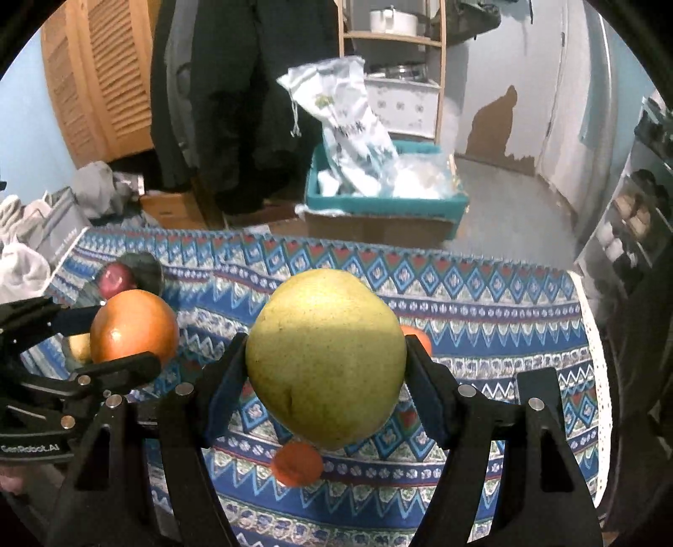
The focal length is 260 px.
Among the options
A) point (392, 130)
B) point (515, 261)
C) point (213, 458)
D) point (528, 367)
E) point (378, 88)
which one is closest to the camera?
point (213, 458)

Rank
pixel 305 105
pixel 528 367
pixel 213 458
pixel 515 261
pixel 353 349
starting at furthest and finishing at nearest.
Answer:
pixel 305 105
pixel 515 261
pixel 528 367
pixel 213 458
pixel 353 349

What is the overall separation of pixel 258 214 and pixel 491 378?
0.78 metres

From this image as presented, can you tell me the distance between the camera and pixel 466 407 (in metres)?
0.06

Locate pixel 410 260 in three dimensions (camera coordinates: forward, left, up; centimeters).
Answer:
(34.3, -11.6, 1.6)

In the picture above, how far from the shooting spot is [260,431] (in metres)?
0.23

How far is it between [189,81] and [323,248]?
527 mm

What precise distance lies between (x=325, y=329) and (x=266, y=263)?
0.29 m

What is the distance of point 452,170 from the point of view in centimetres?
44.1

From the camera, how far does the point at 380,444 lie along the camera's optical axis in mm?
218

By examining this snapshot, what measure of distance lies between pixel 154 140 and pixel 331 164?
0.53 m

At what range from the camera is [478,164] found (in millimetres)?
1336

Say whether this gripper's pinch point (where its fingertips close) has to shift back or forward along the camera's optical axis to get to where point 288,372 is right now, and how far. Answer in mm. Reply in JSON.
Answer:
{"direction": "back", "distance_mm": 45}

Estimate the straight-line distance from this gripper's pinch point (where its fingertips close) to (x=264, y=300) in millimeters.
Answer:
216

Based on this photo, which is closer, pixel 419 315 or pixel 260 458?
pixel 260 458

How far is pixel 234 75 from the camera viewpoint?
1.385 feet

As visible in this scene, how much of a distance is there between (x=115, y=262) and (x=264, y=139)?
46.7 cm

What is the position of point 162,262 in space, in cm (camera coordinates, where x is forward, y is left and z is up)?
(39.3, 28.7, 1.7)

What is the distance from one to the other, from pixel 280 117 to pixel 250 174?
21.2cm

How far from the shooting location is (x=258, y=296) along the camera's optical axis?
1.086 ft

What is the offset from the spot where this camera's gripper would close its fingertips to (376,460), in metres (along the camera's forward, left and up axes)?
(0.077, -0.050, -0.152)

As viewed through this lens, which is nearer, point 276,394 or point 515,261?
point 276,394

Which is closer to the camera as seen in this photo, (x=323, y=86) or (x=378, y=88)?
(x=323, y=86)

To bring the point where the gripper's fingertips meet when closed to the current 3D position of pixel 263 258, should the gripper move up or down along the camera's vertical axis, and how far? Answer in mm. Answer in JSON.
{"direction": "up", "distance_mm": 57}

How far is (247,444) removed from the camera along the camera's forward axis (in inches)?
8.50

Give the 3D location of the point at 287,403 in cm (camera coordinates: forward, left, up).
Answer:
(8.2, 1.3, -4.6)

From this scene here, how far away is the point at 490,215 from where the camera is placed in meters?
1.01
